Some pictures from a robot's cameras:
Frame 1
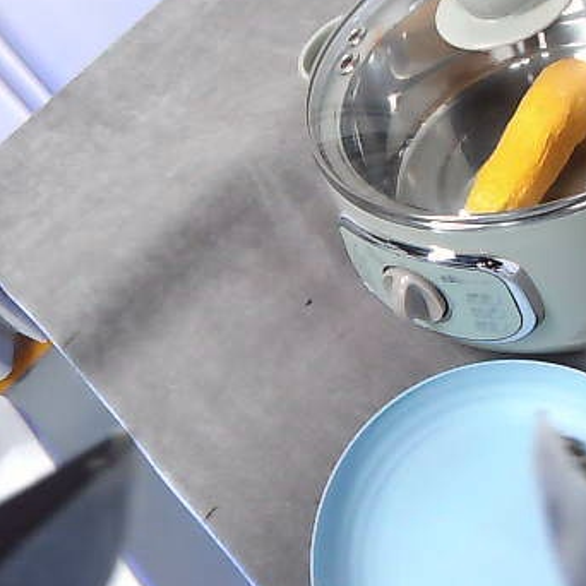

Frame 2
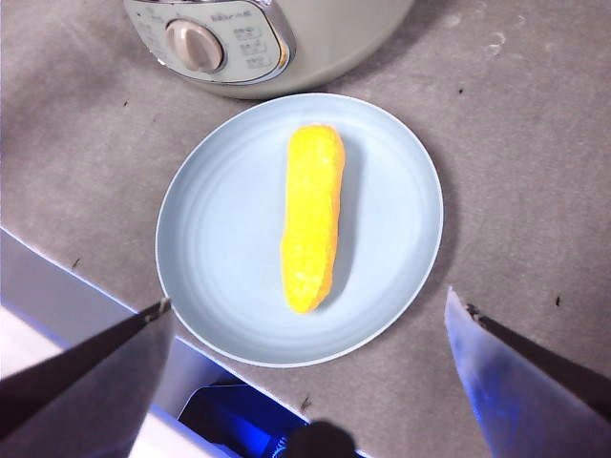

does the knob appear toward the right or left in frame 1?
Right.

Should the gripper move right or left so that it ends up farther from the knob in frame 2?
Right.

